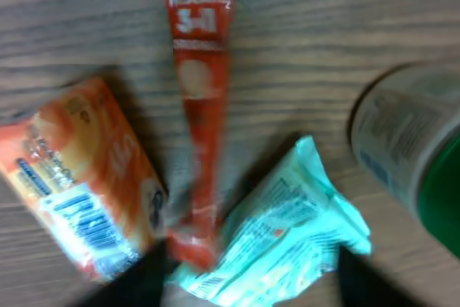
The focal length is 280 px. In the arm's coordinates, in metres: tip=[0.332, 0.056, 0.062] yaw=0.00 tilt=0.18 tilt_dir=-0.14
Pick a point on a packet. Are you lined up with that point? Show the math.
Packet: at (67, 154)
Where the gripper would land: (231, 157)
Error right in the image ≈ -0.058 m
Error up in the image ≈ 0.031 m
Image right, in the arm's axes = (cos(yaw), sin(yaw)) = (cos(0.00), sin(0.00)) = (1.000, 0.000)
Image up, in the arm's axes = (-sin(yaw), cos(yaw)) = (0.000, 1.000)
Move = error right × image right + error up × image up = -0.058 × (1.000, 0.000) + 0.031 × (0.000, 1.000) = (-0.058, 0.031) m
Target = tip + move = (0.332, 0.056) + (-0.058, 0.031) = (0.274, 0.087) m
Distance to move = √((-0.058)² + 0.031²) = 0.066 m
Lined up (within 0.02 m)? 0.066 ≥ 0.02, so no
